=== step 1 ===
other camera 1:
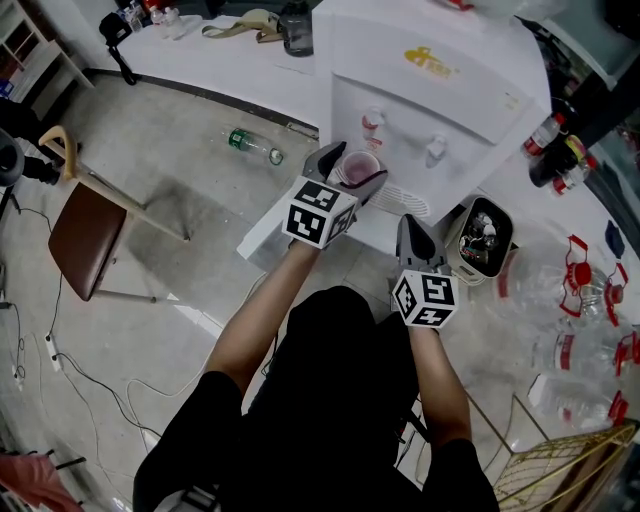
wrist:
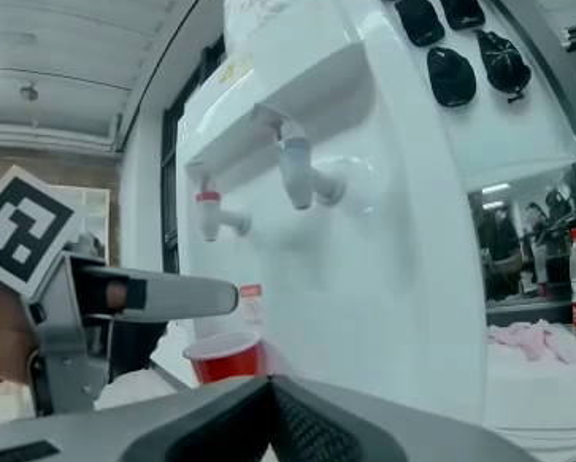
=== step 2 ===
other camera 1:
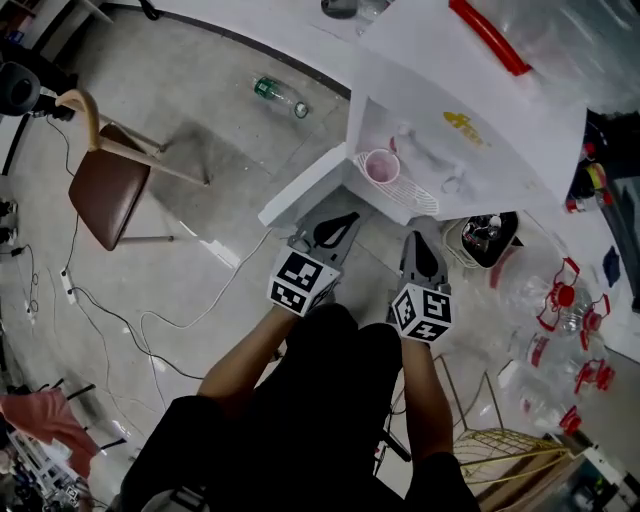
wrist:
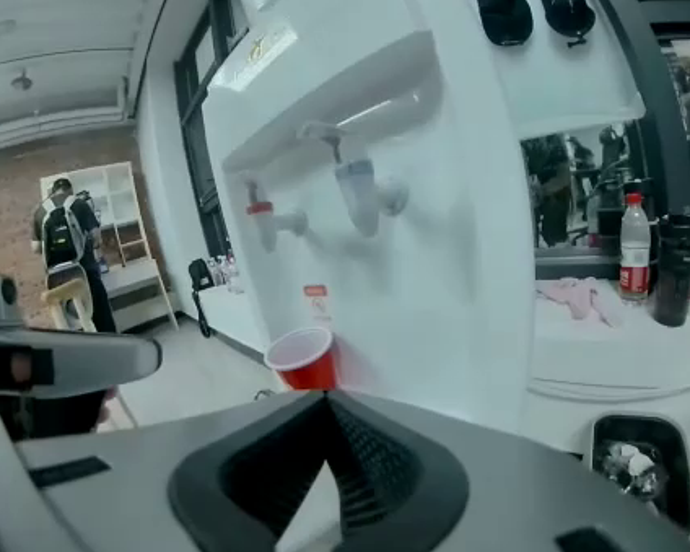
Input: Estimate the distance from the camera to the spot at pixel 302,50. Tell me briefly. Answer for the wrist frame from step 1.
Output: Approximately 183 millimetres.
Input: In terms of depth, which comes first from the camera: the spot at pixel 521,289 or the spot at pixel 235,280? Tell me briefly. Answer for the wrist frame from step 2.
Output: The spot at pixel 521,289 is closer.
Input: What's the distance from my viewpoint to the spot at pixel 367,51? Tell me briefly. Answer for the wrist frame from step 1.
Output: Roughly 153 millimetres.
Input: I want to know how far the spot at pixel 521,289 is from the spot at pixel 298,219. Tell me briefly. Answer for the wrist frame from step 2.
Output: Roughly 204 millimetres in a straight line.
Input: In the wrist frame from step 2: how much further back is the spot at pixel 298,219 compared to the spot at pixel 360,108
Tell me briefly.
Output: Around 74 millimetres, I think.
